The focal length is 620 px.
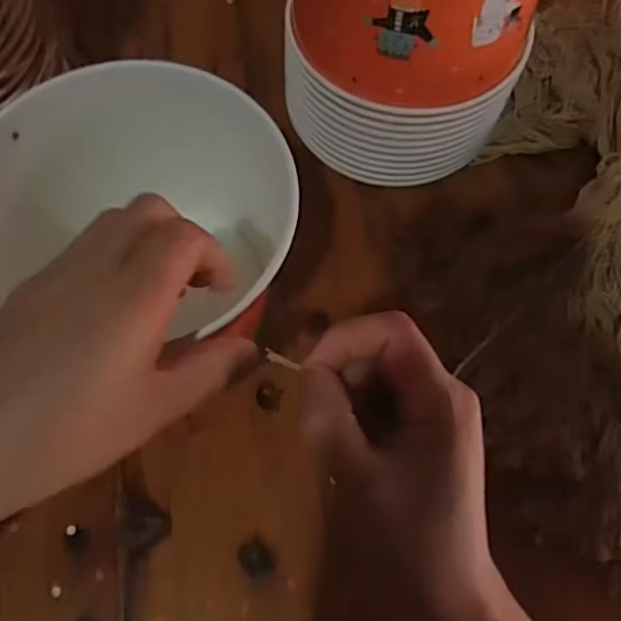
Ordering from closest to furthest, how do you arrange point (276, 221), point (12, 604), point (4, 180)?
point (4, 180) → point (12, 604) → point (276, 221)

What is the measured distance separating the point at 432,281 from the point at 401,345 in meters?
0.18

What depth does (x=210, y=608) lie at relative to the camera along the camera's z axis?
355 mm

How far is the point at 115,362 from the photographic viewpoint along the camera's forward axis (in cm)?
21.3

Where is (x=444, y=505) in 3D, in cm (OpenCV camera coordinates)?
(5.0, 7.2, 23.9)

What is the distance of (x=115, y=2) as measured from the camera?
19.61 inches

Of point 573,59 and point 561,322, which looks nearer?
point 561,322

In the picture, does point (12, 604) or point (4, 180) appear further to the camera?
point (12, 604)

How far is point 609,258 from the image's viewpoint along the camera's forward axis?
0.38 metres

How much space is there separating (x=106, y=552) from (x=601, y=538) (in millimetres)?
277

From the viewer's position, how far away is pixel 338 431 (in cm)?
23.7

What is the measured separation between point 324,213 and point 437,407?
0.23 meters

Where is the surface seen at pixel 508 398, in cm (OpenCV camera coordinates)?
(11.9, 5.2, 38.2)

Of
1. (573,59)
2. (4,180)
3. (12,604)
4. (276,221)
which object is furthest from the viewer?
(573,59)

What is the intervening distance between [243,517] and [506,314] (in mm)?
203

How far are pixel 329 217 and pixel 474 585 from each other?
26.1cm

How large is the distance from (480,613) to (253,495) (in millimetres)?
156

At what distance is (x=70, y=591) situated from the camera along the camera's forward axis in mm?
354

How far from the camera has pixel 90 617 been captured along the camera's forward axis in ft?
1.15

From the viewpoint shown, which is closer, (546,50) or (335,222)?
(335,222)

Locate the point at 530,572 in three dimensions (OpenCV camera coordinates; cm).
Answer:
(12.6, 14.9, 37.2)

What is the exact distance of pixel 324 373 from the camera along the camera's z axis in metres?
0.25

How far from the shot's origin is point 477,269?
0.41 meters
